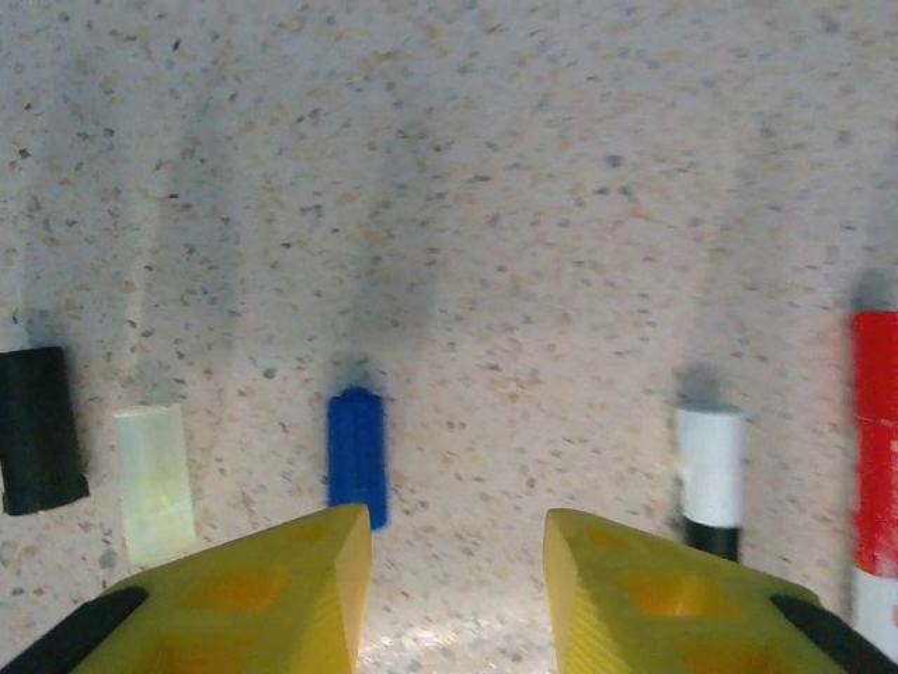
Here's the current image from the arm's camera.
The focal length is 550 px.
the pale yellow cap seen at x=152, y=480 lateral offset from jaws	8 cm to the left
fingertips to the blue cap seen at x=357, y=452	5 cm
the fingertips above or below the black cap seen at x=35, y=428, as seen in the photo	below
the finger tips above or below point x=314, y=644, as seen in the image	above
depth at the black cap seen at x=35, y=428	13 cm
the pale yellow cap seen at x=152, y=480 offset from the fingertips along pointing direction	4 cm
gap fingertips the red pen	13 cm
